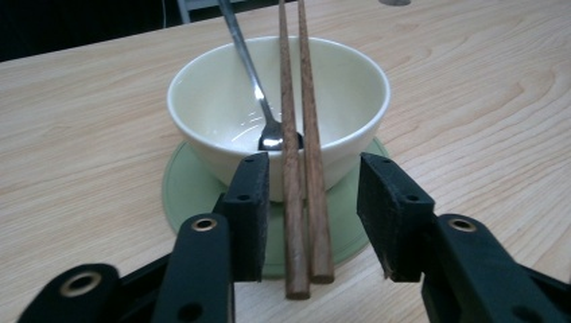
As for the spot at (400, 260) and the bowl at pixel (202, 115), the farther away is the bowl at pixel (202, 115).
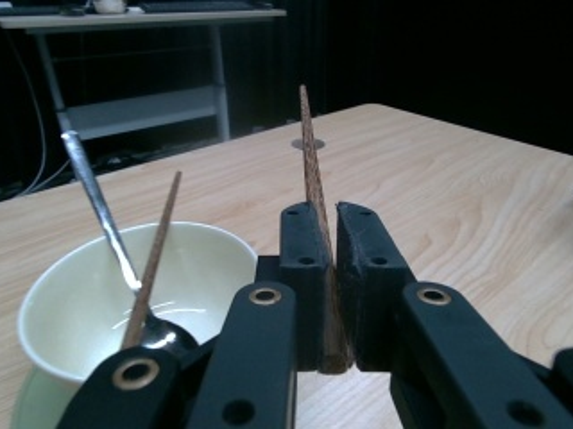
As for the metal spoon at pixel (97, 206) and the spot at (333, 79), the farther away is the spot at (333, 79).
